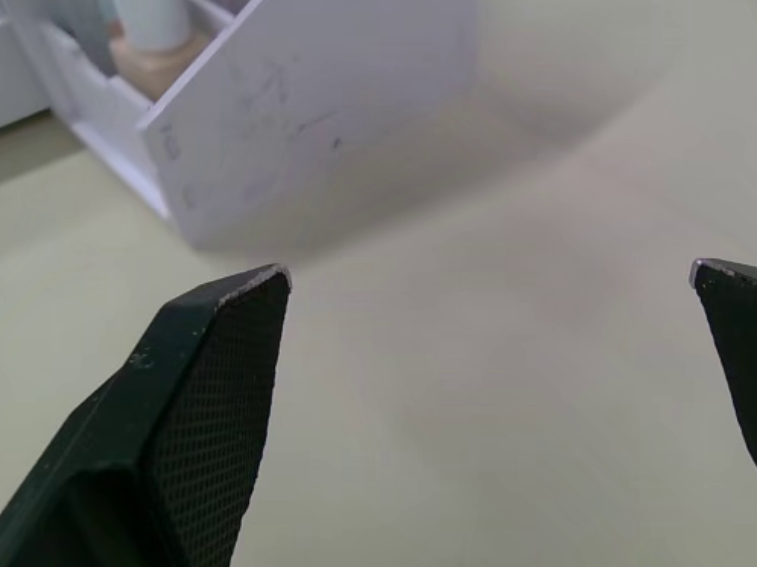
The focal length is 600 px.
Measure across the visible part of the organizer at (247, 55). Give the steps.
True size ≈ 22.6 cm
Opposite edges: (26, 55), (475, 55)
Size in the image = 475 - 26 = 449 px
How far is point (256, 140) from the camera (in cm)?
25.9
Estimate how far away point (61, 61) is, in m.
0.270
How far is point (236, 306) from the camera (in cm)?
7.7
